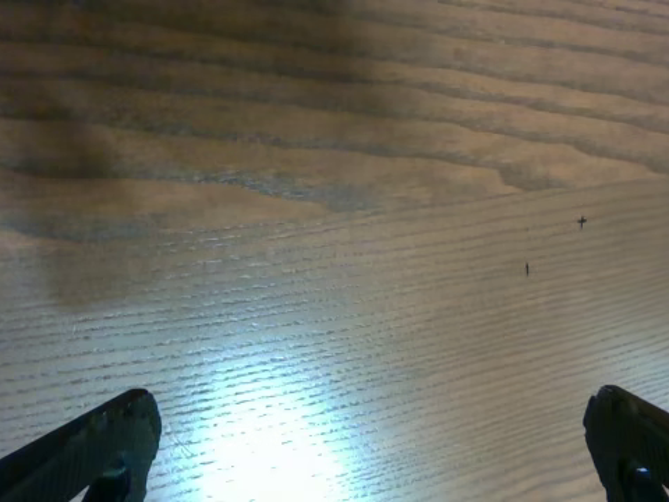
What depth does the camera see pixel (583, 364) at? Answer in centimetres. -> 22.7 cm
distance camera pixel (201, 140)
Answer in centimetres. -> 15.6 cm
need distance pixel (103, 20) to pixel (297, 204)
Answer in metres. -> 0.082 m
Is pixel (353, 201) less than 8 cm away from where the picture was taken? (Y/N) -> N
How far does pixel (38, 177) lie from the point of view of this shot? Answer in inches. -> 5.7 in
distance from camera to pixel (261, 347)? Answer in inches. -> 6.8 in
